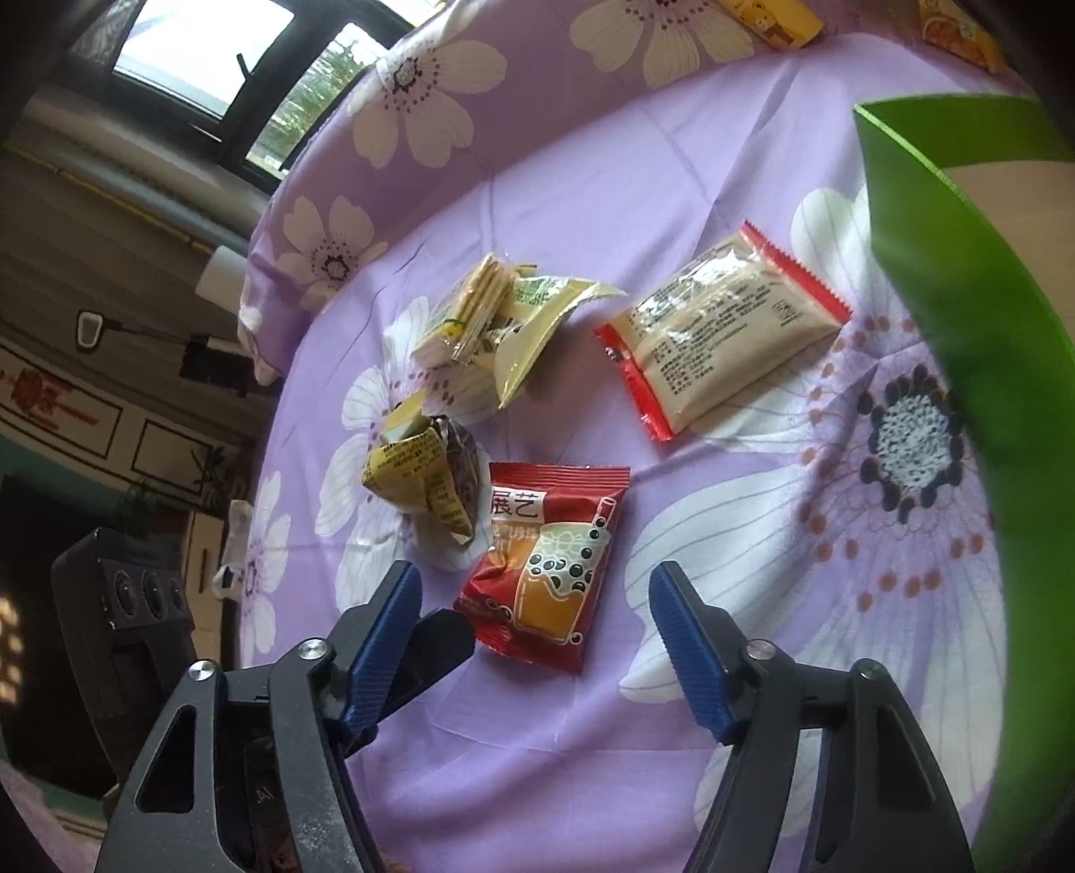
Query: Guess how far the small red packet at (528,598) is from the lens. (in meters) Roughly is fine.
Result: 0.15m
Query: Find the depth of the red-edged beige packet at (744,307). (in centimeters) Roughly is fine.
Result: 14cm
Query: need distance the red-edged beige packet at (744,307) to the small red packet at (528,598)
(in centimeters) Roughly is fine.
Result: 14cm
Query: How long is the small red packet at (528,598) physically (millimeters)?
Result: 80mm
